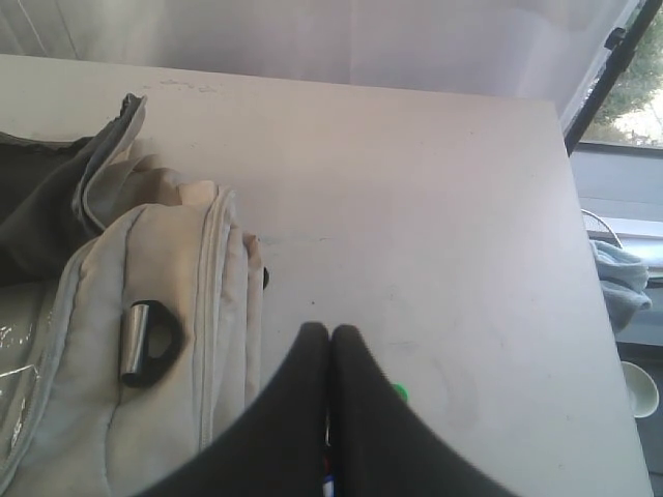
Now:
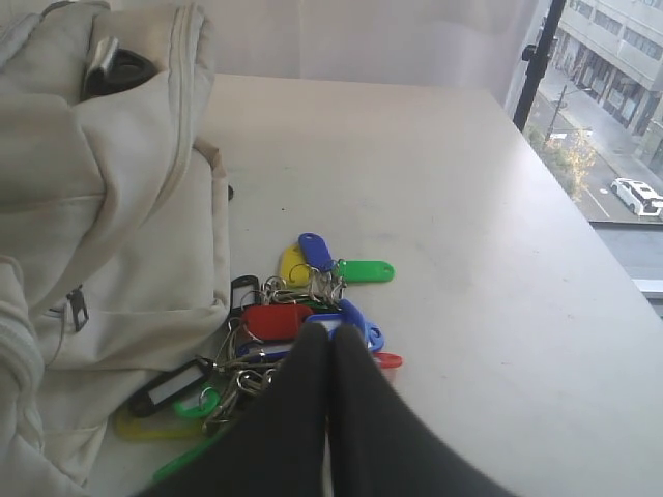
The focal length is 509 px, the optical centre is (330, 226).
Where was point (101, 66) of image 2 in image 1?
[132, 370]
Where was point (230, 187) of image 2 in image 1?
[265, 271]
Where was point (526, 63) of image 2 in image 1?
[609, 52]
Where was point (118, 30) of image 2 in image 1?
[149, 261]
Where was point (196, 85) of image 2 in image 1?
[218, 340]
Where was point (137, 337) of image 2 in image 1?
out of view
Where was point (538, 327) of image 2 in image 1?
[528, 480]
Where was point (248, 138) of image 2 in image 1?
[286, 190]
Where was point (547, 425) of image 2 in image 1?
out of view
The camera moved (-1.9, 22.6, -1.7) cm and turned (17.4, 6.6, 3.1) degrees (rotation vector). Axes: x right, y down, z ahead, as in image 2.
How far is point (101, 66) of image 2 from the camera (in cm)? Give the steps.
Same point in image 1: (132, 370)
Lens distortion: small
Corrected for the turn = (132, 370) rotated by (-17.4, -6.6, -3.1) degrees = (37, 590)
Disparity in y = 590 - 66 = 524 px
Pixels from centre = 590 - 226 = 364 px
Depth = (focal length * move down - pixels from centre * move ahead) / disparity = (509 * 22.6 - 364 * (-1.7)) / 524 = (11503.4 - (-618.8)) / 524 = 12122.2 / 524 = 23.1 cm
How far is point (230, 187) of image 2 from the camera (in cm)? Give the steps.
Same point in image 1: (265, 271)
Lens distortion: small
Corrected for the turn = (265, 271) rotated by (-17.4, -6.6, -3.1) degrees = (203, 445)
Disparity in y = 445 - 187 = 258 px
Pixels from centre = 445 - 226 = 219 px
Depth = (focal length * move down - pixels from centre * move ahead) / disparity = (509 * 22.6 - 219 * (-1.7)) / 258 = (11503.4 - (-372.3)) / 258 = 11875.7 / 258 = 46.0 cm
